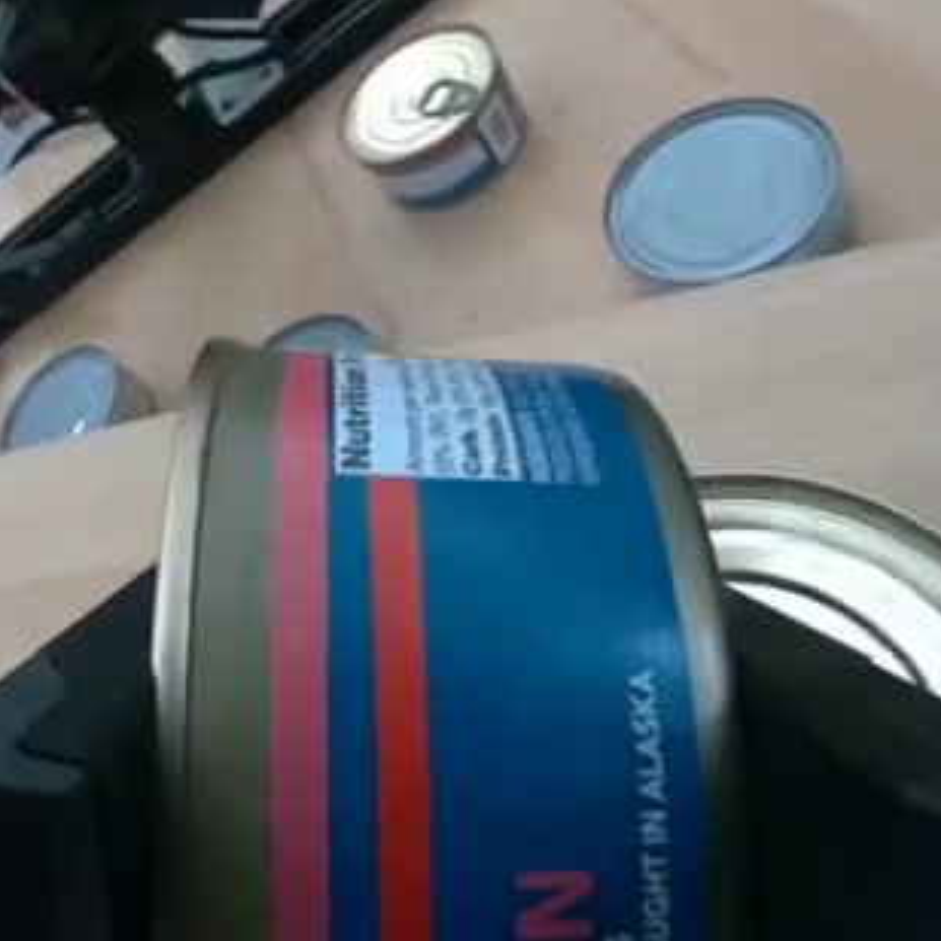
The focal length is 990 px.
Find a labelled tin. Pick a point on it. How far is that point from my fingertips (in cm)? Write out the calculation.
Where the fingertips would meet: pixel (431, 570), depth ~ 10.9 cm
Labelled tin: pixel (449, 762), depth ~ 6.7 cm
Forward = object depth - fingertip depth = 6.7 - 10.9 = -4.2 cm
Right of the fingertips ~ -0.3 cm
Down from the fingertips ~ 0.6 cm
Straight-line distance = sqrt(forward**2 + right**2 + down**2) = sqrt((-4.2)**2 + (-0.3)**2 + 0.6**2) = 4.3 cm
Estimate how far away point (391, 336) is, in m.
0.467
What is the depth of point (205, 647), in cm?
7.0
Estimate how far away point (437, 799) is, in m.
0.067
